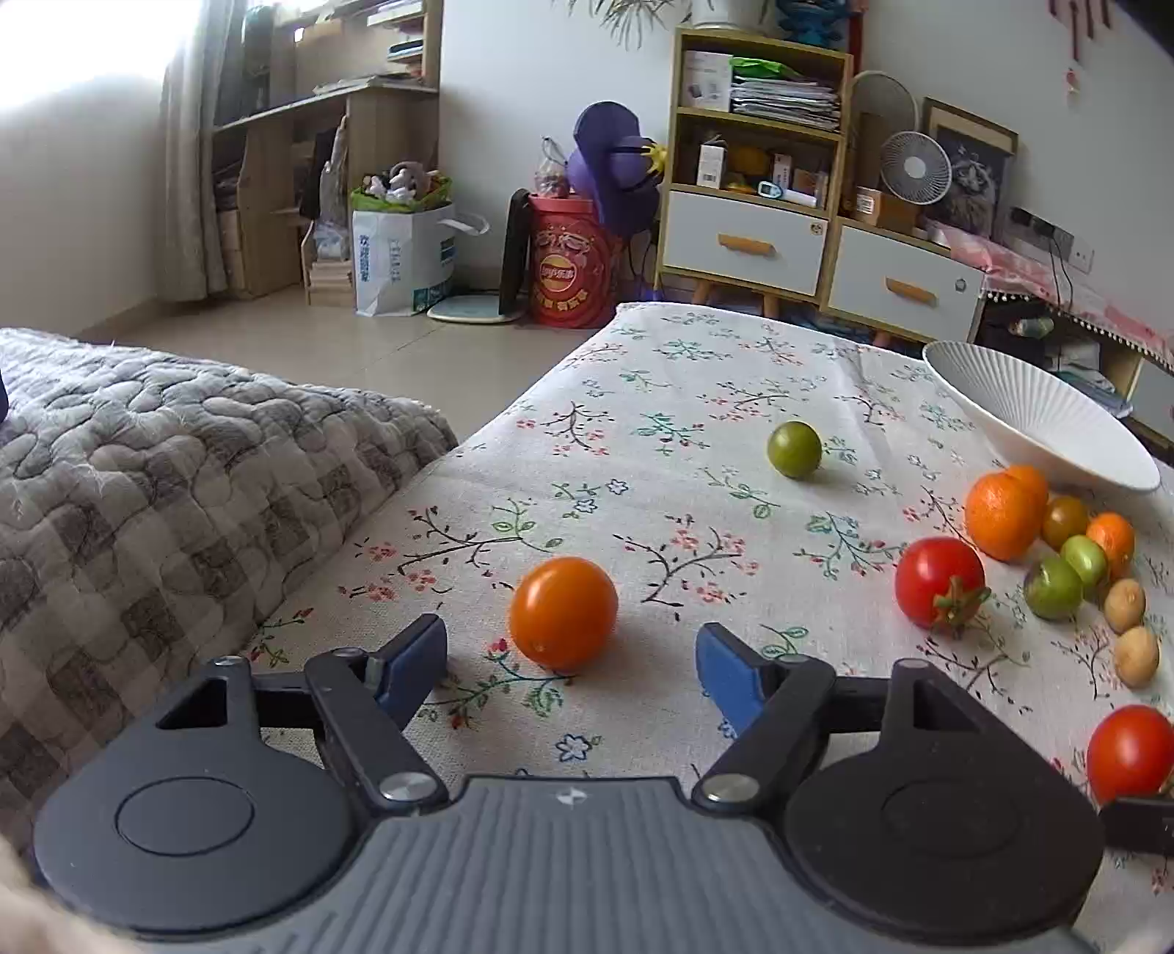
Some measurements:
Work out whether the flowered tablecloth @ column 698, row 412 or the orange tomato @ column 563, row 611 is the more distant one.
The flowered tablecloth
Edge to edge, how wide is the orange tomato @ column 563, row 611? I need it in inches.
1.2 in
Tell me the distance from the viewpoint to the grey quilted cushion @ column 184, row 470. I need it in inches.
5.7 in
